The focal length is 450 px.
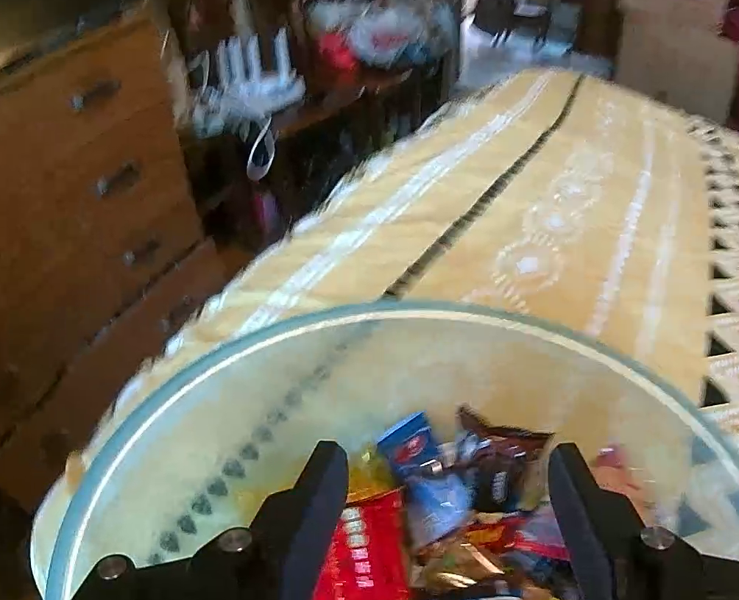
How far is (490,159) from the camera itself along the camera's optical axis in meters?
0.635

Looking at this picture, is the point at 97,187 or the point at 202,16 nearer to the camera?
the point at 97,187

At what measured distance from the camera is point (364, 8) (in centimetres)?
148.8

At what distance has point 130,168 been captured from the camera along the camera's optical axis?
841 mm

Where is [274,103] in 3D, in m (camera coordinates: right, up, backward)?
(-0.293, 0.567, -1.208)

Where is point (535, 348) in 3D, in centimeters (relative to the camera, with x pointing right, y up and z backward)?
(9.7, -2.8, -25.3)

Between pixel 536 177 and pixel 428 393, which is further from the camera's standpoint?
pixel 536 177

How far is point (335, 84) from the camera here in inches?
56.27

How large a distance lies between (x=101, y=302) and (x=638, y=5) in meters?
1.803

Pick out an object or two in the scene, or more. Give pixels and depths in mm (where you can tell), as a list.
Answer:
- clear glass bowl [382, 313]
- yellow patterned bedspread [603, 201]: 557 mm
- red packet [367, 576]: 192 mm

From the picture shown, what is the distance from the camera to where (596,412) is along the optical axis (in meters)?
0.240

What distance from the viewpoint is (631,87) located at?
4.150 feet

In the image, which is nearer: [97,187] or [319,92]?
[97,187]

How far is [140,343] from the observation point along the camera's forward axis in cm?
99.2

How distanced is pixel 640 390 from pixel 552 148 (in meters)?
0.567

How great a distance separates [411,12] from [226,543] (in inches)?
74.92

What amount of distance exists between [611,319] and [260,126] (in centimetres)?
97.8

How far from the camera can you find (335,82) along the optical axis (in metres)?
1.450
